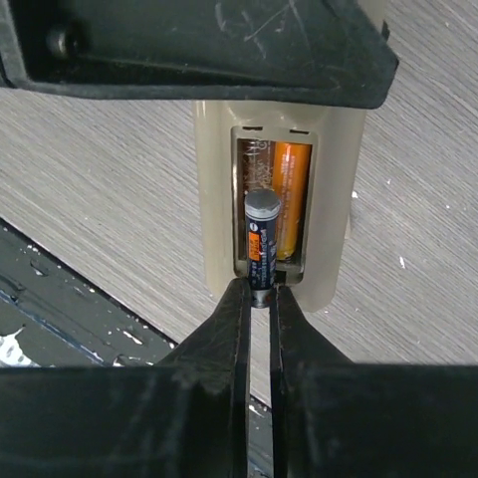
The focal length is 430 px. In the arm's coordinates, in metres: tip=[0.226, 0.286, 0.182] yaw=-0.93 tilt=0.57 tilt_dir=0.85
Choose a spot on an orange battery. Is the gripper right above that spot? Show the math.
Orange battery: at (291, 168)
Spot straight below the gripper: (298, 189)
Offset right in the image ≈ 0.011 m
Offset up in the image ≈ 0.043 m
Image right, in the arm's axes = (cos(yaw), sin(yaw)) = (cos(-0.93), sin(-0.93)) = (0.598, -0.802)
Image up, in the arm's axes = (-sin(yaw), cos(yaw)) = (0.802, 0.598)
Move = offset right × image right + offset up × image up = 0.011 × (0.598, -0.802) + 0.043 × (0.802, 0.598) = (0.041, 0.017) m
Goal = tip + move = (0.226, 0.286) + (0.041, 0.017) = (0.267, 0.303) m
Distance to move = √(0.041² + 0.017²) = 0.044 m
Lined up (within 0.02 m)? 0.044 ≥ 0.02, so no
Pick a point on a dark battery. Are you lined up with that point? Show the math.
Dark battery: at (261, 201)
Spot straight below the gripper: (298, 189)
Offset right in the image ≈ 0.003 m
Offset up in the image ≈ 0.036 m, ignoring height (the point only appears below the landing spot because of the viewpoint)
Image right, in the arm's axes = (cos(yaw), sin(yaw)) = (cos(-0.93), sin(-0.93)) = (0.598, -0.802)
Image up, in the arm's axes = (-sin(yaw), cos(yaw)) = (0.802, 0.598)
Move = offset right × image right + offset up × image up = 0.003 × (0.598, -0.802) + 0.036 × (0.802, 0.598) = (0.031, 0.019) m
Goal = tip + move = (0.226, 0.286) + (0.031, 0.019) = (0.257, 0.305) m
Distance to move = √(0.031² + 0.019²) = 0.036 m
Lined up (within 0.02 m)? 0.036 ≥ 0.02, so no
